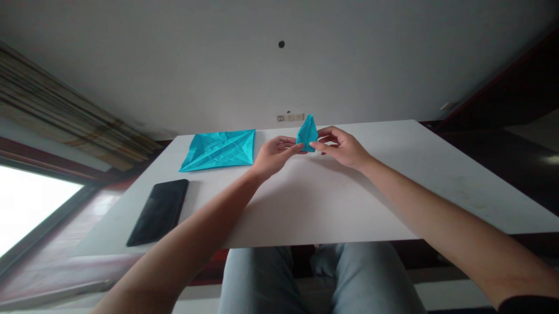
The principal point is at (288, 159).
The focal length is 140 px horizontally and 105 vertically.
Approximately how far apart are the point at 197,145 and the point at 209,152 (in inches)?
2.57

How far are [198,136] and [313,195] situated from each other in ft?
1.51

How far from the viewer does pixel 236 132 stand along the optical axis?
0.49 m

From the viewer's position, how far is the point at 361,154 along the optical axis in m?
0.27

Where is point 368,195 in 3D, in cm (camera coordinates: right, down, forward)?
(17.1, 10.2, 29.1)

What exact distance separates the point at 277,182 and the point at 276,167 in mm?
72

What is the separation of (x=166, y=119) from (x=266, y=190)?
1.57 m

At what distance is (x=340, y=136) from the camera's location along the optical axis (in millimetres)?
274

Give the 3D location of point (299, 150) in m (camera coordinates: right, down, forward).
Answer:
(0.024, -0.027, 0.297)

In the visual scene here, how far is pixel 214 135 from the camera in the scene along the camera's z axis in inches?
18.79

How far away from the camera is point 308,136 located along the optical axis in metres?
0.29

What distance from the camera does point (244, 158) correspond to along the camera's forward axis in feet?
1.30

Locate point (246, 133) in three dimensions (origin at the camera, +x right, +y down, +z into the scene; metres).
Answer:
(-0.147, -0.123, 0.481)

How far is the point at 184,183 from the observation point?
13.43 inches

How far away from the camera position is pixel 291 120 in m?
1.26

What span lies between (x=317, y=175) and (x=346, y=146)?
0.12 m

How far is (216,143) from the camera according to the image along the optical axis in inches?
18.13
